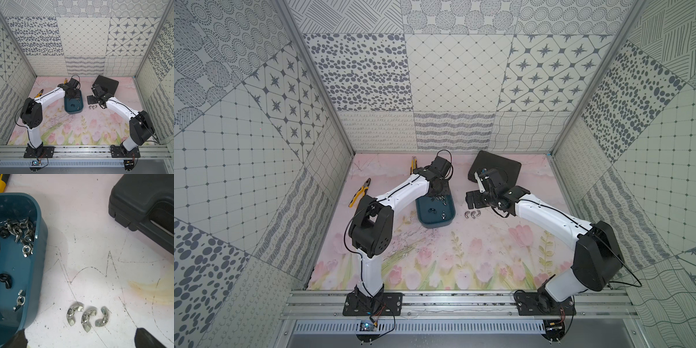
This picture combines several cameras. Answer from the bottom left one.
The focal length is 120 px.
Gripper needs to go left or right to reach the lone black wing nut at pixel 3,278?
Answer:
Should be left.
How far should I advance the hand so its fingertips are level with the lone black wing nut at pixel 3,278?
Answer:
Around 15.1 cm to go.
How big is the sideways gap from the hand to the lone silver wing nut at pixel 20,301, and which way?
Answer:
Something like 12.5 cm left.
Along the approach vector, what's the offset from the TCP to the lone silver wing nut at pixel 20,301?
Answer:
12.5 cm along the approach axis.
